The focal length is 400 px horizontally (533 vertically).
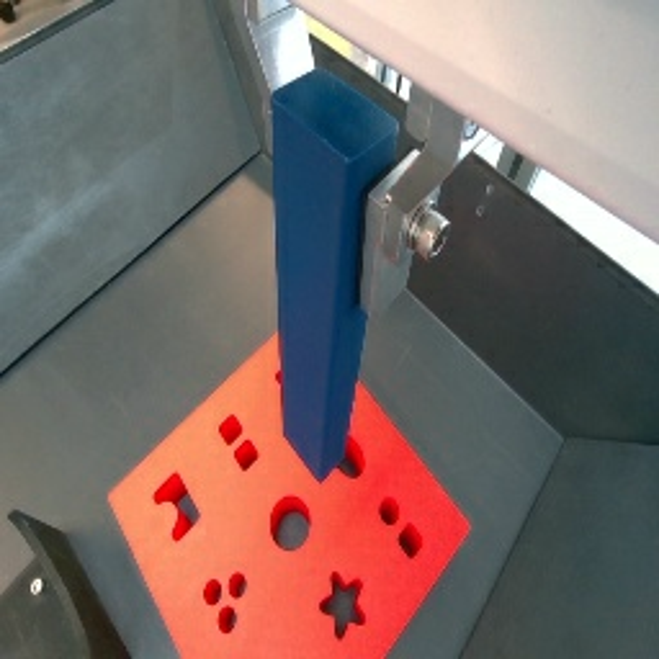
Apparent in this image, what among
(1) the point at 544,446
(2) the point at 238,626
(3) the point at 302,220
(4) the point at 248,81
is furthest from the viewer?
(4) the point at 248,81

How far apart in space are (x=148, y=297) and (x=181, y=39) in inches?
10.44

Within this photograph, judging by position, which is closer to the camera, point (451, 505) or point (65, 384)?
point (451, 505)

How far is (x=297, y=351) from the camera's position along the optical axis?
169 mm

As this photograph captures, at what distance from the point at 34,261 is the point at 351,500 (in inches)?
16.21

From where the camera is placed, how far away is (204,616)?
321mm

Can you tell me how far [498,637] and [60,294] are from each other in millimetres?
534

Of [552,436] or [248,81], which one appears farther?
[248,81]

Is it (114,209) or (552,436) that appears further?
(114,209)

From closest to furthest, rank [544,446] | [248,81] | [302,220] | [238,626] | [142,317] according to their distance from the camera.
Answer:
1. [302,220]
2. [238,626]
3. [544,446]
4. [142,317]
5. [248,81]

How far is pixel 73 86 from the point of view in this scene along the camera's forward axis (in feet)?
1.556

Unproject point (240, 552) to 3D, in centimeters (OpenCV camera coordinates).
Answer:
(-6.9, 14.3, 34.1)

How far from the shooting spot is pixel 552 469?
0.417 meters

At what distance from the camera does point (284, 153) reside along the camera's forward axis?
0.400ft

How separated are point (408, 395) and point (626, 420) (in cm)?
20.9

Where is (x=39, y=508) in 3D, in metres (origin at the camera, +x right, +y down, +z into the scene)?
(-0.283, 0.135, 0.399)

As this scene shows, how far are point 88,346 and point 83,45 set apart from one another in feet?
0.892

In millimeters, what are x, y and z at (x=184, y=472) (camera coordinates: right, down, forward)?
(-126, 98, 366)

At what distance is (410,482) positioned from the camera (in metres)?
0.365

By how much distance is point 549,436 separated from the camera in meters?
0.436

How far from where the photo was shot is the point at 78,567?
0.370 m

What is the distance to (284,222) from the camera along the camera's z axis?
0.450ft

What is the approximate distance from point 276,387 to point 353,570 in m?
0.145
